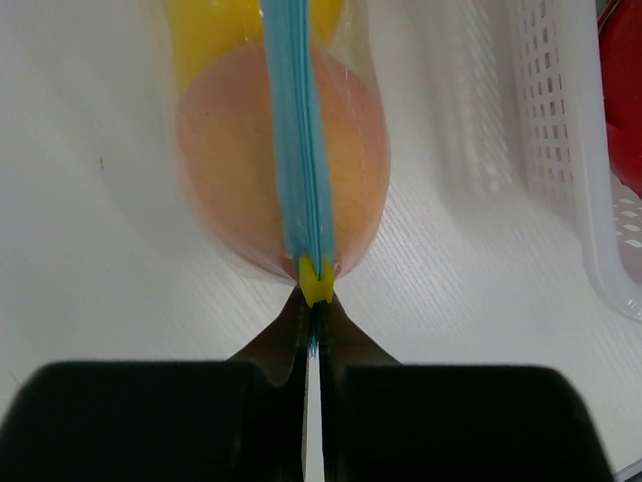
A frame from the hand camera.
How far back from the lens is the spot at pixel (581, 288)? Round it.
26 centimetres

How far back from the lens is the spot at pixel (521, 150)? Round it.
24 centimetres

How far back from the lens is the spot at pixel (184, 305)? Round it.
25 centimetres

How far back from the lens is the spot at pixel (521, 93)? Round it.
22 centimetres

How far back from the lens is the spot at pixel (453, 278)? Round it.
26 centimetres

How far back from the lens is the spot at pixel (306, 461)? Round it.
7 centimetres

